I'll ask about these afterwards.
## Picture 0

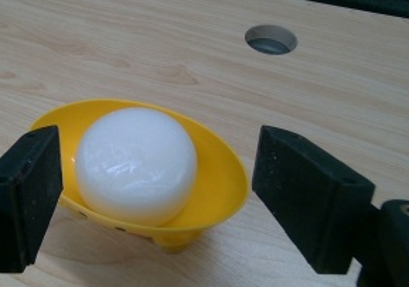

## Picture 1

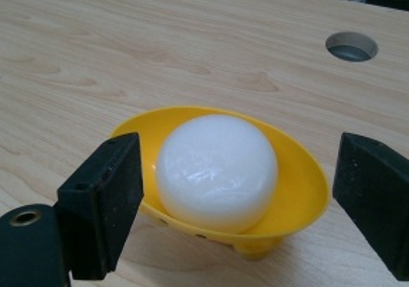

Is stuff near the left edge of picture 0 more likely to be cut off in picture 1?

No.

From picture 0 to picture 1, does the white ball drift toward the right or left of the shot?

Right.

